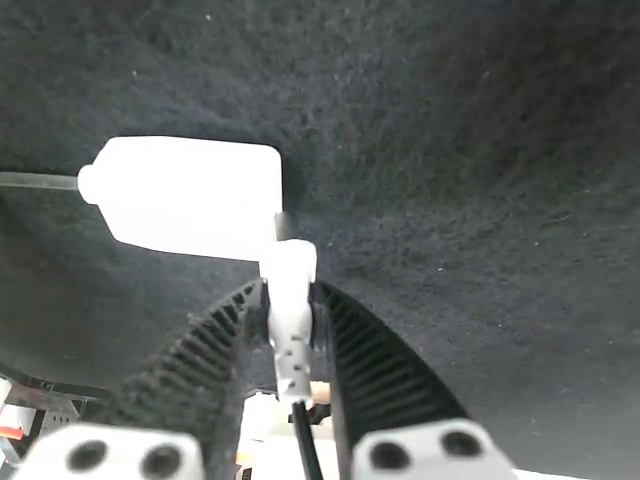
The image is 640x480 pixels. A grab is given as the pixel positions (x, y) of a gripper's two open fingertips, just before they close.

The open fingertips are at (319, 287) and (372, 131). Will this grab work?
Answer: No

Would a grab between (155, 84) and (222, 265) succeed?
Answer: Yes

